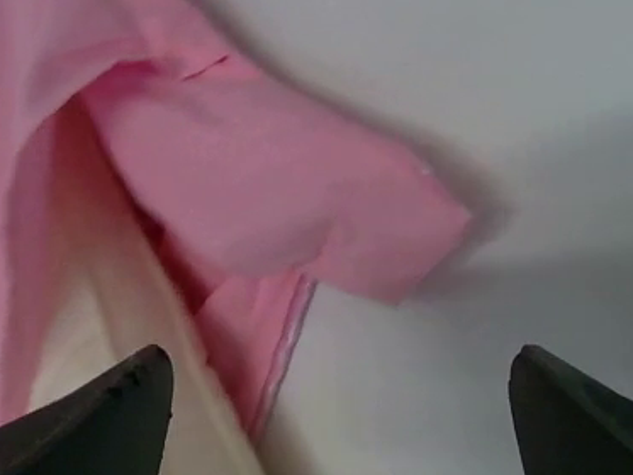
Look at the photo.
Q1. For point [403, 61] and point [569, 352], how much farther from the camera is the first? Measure in centimetres. Answer in JSON.
A1. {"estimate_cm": 4.3}

Q2. For point [72, 229] and point [509, 70], how much farther from the camera is the first? Measure in centimetres. Answer in JSON.
A2. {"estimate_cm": 8.5}

Q3. For point [129, 238] and point [352, 139], how much farther from the camera is the first? Measure in centimetres. Answer in JSON.
A3. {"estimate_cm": 7.7}

Q4. Camera distance of point [375, 352]? Measure in centimetres. Answer in JSON.
A4. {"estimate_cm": 24.5}

Q5. Taking depth into account, what's the distance between point [375, 352] and point [352, 139]? Measure in centimetres. Answer in JSON.
A5. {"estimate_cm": 7.8}

